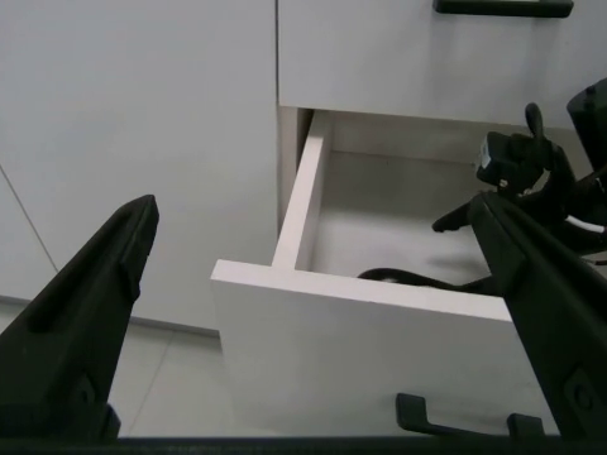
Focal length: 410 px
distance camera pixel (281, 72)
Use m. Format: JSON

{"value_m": 0.414}

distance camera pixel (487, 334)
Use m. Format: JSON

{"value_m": 0.259}

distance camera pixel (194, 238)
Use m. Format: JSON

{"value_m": 0.571}

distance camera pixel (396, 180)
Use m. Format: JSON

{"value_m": 0.635}

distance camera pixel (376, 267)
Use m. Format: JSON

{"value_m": 0.512}

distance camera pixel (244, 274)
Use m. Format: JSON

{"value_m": 0.267}

